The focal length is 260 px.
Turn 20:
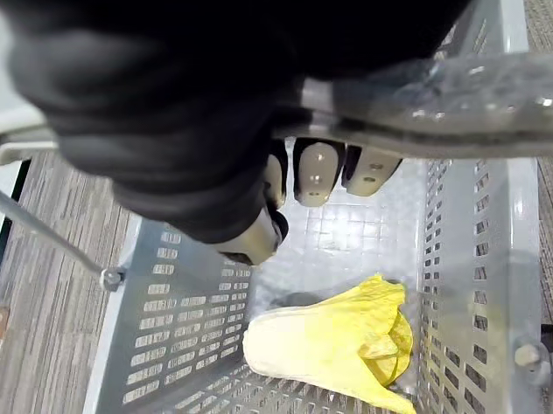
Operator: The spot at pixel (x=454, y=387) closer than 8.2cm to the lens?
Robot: no
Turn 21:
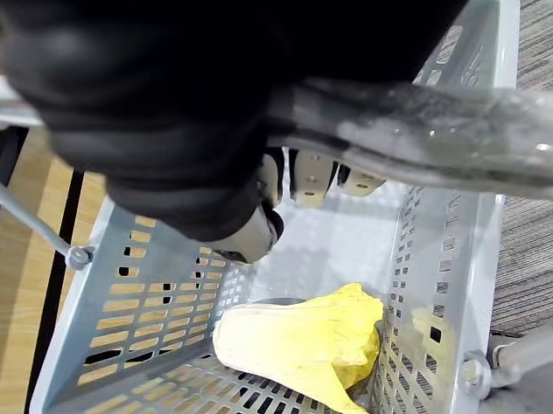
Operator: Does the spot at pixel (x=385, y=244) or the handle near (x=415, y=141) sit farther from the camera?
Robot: The spot at pixel (x=385, y=244) is the farther one.
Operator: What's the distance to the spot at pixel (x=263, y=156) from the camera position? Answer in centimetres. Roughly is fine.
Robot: About 7cm from the camera.
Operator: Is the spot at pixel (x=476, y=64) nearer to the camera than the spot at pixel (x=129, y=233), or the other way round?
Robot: The spot at pixel (x=476, y=64) sits closer.
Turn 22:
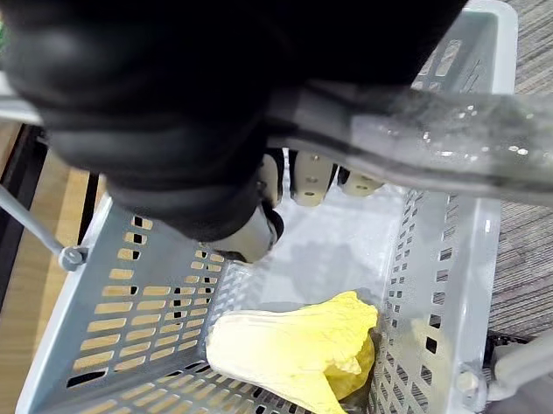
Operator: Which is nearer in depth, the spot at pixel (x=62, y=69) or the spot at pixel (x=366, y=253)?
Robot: The spot at pixel (x=62, y=69) sits closer.
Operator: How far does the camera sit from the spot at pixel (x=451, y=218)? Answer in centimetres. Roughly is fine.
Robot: The camera is 17cm from the spot at pixel (x=451, y=218).
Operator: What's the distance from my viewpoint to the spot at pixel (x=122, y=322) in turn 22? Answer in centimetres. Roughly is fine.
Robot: I'd estimate 24cm.
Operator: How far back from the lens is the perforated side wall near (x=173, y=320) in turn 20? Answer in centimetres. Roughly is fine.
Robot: Close to 25cm.
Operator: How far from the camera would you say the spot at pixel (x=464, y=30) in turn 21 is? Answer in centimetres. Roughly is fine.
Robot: Estimated at 18cm.
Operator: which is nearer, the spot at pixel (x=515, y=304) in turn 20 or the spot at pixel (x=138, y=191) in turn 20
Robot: The spot at pixel (x=138, y=191) in turn 20 is the nearer one.
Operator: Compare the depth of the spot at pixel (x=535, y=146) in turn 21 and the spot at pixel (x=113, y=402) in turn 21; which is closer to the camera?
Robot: I'd say the spot at pixel (x=535, y=146) in turn 21.
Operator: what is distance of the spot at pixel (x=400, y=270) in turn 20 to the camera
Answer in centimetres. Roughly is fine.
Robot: 33cm.
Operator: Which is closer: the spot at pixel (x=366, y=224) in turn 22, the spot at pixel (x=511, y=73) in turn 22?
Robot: The spot at pixel (x=511, y=73) in turn 22 sits closer.
